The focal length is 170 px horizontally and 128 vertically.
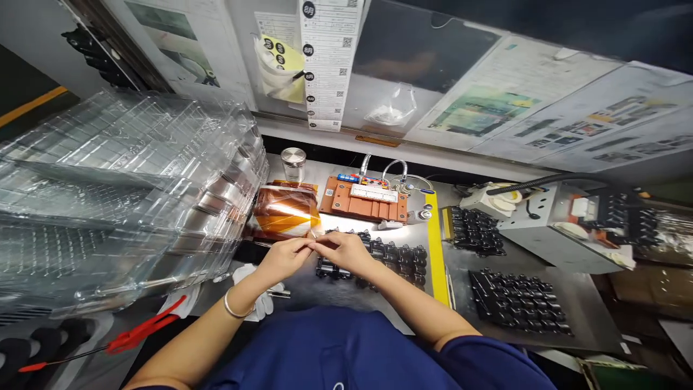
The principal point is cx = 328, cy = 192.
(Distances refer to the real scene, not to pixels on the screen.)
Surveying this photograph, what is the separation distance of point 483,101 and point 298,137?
18.87 inches

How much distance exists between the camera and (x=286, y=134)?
0.56 meters

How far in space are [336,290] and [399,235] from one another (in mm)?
1008

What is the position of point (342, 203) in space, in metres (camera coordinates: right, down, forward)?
(0.049, 0.050, 0.576)

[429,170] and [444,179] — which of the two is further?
[429,170]

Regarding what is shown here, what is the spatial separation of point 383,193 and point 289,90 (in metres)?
0.47

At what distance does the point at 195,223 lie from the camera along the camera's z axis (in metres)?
0.30

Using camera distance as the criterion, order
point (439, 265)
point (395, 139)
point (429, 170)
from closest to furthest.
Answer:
1. point (395, 139)
2. point (439, 265)
3. point (429, 170)

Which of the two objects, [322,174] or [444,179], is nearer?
[322,174]

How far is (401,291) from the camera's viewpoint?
0.28 meters

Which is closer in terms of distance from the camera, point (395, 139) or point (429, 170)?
point (395, 139)

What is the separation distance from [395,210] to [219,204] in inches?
20.62

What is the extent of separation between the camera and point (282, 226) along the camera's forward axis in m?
0.51

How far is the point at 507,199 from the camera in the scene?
0.67 meters

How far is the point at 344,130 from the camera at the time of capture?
54.0cm

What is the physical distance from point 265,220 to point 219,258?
21.7cm

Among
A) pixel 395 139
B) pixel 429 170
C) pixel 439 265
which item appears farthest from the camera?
pixel 429 170

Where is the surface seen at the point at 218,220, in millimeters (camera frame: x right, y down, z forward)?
(-222, 75, 344)

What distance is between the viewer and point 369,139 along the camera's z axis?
55.0 centimetres

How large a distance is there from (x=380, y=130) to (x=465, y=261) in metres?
0.69

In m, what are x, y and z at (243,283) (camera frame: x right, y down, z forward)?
(-0.134, 0.192, 0.270)

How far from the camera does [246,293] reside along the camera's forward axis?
0.26 metres

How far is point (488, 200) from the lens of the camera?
0.66 m
